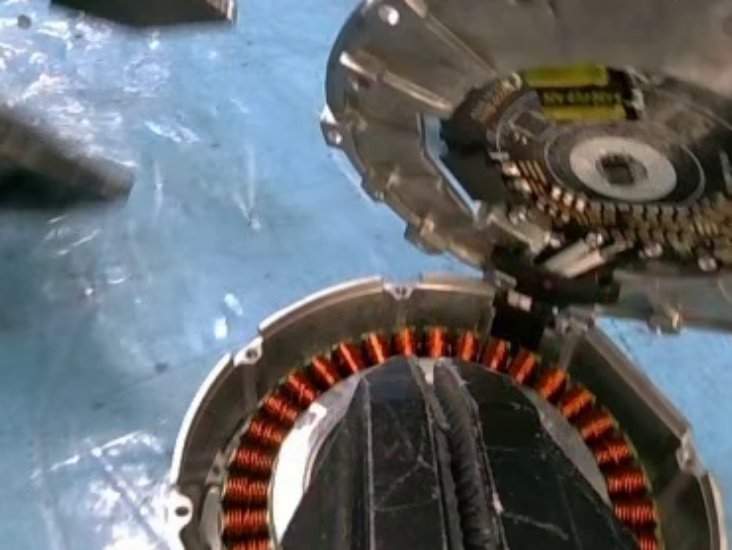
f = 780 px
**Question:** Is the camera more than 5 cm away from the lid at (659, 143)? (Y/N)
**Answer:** Y

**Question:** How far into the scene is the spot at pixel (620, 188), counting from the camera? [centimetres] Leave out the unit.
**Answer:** 12.5

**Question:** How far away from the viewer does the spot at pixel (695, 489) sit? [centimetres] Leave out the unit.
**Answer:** 13.8

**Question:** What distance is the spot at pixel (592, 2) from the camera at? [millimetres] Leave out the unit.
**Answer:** 89

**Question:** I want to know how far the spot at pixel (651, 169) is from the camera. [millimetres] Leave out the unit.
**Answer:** 117

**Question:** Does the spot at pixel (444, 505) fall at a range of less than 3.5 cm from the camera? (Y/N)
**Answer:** N

